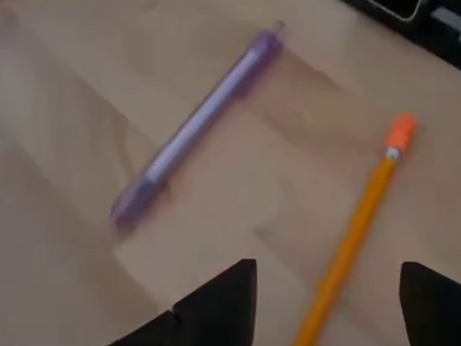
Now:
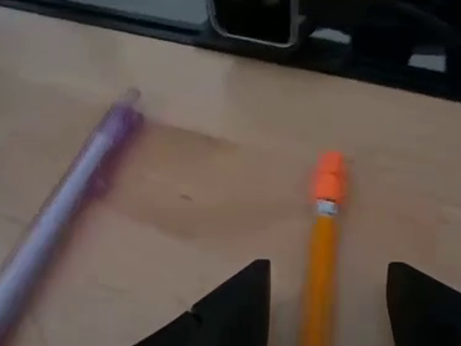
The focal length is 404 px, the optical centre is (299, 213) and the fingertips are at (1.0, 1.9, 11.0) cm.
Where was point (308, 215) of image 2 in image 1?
[379, 154]
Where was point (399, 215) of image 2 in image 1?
[441, 178]
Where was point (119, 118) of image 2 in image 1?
[266, 42]
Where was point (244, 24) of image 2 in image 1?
out of view
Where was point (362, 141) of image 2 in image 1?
[439, 116]
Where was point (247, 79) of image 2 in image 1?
[366, 36]
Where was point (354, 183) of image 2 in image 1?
[419, 144]
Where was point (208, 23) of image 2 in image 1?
out of view
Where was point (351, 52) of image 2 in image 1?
out of view
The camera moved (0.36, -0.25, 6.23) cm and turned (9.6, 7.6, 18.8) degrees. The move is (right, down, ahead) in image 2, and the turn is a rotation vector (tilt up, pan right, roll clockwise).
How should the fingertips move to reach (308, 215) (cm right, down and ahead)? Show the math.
Same point in image 1: (379, 154)
Lens distortion: small
Corrected for the turn = (379, 154) rotated by (-9.6, -7.6, -18.8) degrees = (313, 208)
Shift in y = 208 − 215 = -7 px, too small to triangulate
Depth ≈ 13.9 cm
Right of the camera = (x − centre x) × depth / focal length = (308 − 299) × 13.9 / 404 = 0.3 cm
Down from the camera = (y − centre y) × depth / focal length = (215 − 213) × 13.9 / 404 = 0.1 cm
From the fingertips = (right, down, depth) − fingertips = (0.3, 0.1, 13.9) − (1.0, 1.9, 11.0) = (-0.7, -1.8, 2.9) cm
Would the fingertips close on that exact spot? no
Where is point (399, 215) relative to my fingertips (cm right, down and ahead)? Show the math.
Same point in image 1: (441, 178)
Lens distortion: small
Corrected for the turn = (441, 178) rotated by (-9.6, -7.6, -18.8) degrees = (376, 211)
Shift in x = 376 − 399 = -23 px
Pixels from centre = 376 − 299 = 77 px
Depth = (focal length × move right − pixels from centre × move ahead) / shift = (404 × 0.36 − 77 × 6.23) / (-23) = (145.44 − 479.71) / (-23) = -334.27 / (-23) = 14.5 cm
Right of the camera = (x − centre x) × depth / focal length = (399 − 299) × 14.5 / 404 = 3.6 cm
Down from the camera = (y − centre y) × depth / focal length = (215 − 213) × 14.5 / 404 = 0.1 cm
From the fingertips = (right, down, depth) − fingertips = (3.6, 0.1, 14.5) − (1.0, 1.9, 11.0) = (2.6, -1.8, 3.5) cm
Would the fingertips close on that exact spot? no
